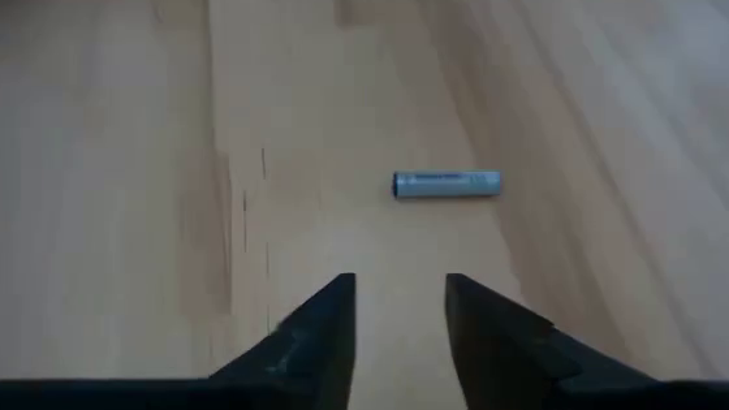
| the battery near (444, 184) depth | 6.9 inches |
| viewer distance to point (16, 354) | 6.4 inches |
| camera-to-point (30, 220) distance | 7.4 inches |
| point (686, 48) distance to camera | 8.0 inches |
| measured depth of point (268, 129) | 7.9 inches |
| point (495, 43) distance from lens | 8.4 inches |
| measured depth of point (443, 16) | 8.9 inches |
